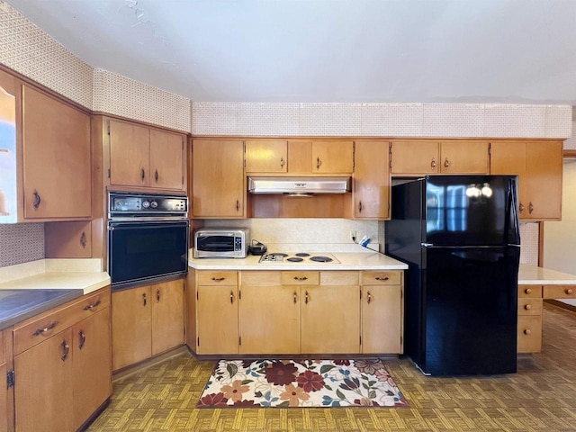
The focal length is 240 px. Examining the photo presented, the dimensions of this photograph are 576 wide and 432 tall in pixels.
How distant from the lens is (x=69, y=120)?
185 cm

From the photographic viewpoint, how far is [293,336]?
2402 mm

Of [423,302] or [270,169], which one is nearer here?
[423,302]

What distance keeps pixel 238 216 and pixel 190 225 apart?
1.73 ft

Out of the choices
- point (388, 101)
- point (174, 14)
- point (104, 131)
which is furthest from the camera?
point (388, 101)

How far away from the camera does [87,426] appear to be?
168 centimetres

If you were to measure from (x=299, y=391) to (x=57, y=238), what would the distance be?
2411 millimetres

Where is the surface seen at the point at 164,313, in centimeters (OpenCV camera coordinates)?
(-123, 97, 241)

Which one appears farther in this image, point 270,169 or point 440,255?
point 270,169

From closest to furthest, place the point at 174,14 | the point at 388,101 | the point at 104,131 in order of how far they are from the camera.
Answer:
the point at 174,14 < the point at 104,131 < the point at 388,101

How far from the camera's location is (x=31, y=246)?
1946 mm

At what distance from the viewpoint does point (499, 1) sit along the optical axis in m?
1.38

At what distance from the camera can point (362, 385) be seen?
2.09 metres

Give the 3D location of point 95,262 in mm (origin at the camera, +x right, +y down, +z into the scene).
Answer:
(-1643, 396, 2076)

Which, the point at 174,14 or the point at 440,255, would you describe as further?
the point at 440,255

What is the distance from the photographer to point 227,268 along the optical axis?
93.2 inches

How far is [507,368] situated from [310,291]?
187 centimetres

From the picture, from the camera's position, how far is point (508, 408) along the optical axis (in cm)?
187

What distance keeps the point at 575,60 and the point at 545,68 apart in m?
0.16

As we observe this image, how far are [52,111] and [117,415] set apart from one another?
88.7 inches

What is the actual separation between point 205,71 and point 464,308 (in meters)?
3.06

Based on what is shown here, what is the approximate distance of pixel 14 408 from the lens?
121 centimetres

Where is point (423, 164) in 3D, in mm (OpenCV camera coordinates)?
(1495, -571, 2680)
